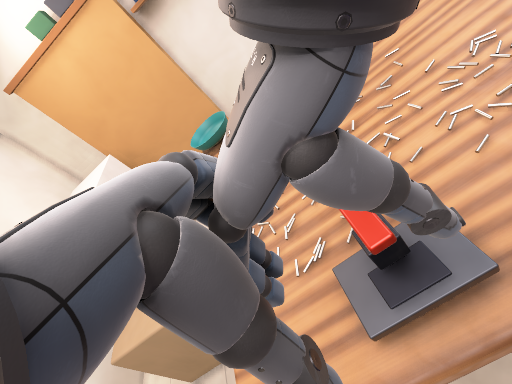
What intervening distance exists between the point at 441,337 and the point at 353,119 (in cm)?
50.7

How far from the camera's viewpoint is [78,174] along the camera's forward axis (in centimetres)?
235.0

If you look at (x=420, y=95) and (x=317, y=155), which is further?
(x=420, y=95)

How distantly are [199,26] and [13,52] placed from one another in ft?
3.966

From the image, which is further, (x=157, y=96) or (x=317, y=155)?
(x=157, y=96)

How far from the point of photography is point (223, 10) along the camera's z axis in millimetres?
80

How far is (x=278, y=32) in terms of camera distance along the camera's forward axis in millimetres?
72

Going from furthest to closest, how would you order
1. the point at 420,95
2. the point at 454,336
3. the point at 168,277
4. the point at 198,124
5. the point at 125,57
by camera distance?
the point at 198,124
the point at 125,57
the point at 420,95
the point at 454,336
the point at 168,277

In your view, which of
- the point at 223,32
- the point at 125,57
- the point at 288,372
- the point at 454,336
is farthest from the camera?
the point at 223,32

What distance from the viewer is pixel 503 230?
375mm

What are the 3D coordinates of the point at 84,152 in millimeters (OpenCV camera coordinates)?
(-1394, -321, 2257)

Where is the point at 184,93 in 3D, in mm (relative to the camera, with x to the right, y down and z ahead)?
(-531, -732, 2062)

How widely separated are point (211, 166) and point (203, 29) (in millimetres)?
2170

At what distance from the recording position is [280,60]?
0.082 meters

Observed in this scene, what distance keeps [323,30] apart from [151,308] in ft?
0.264

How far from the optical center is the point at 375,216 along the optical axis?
353 millimetres

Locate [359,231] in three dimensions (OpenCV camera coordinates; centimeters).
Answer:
(13.2, 5.0, 35.5)

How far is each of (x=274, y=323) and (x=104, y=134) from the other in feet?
7.782

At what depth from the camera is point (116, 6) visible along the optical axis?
1.690 m

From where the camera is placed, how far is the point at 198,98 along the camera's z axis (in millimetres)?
2104

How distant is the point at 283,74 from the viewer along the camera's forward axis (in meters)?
0.081

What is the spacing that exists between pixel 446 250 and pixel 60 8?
2.211 m

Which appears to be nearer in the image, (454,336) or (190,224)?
(190,224)
